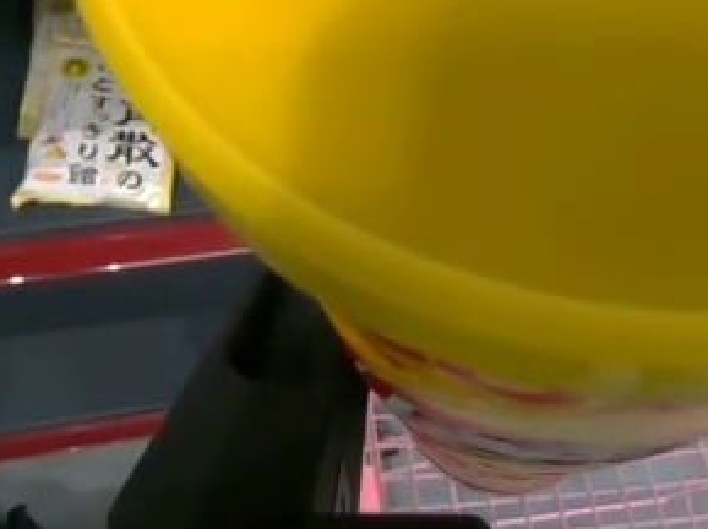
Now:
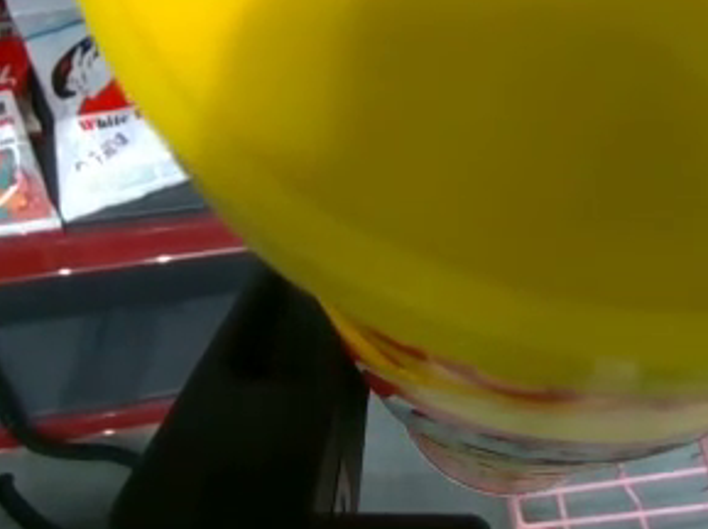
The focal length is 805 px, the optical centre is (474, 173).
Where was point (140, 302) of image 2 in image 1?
out of view
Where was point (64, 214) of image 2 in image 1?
out of view
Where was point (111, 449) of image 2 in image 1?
out of view
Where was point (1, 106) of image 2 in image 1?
out of view
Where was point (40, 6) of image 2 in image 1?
out of view
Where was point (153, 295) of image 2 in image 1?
out of view
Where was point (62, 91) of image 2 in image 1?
out of view
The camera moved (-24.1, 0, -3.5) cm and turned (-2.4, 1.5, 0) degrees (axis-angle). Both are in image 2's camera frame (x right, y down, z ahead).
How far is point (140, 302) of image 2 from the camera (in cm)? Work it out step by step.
In image 1: out of view, so can't triangulate
Depth ~ 104.5 cm
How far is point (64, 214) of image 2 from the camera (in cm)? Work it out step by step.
In image 1: out of view, so can't triangulate
Depth ~ 67.5 cm
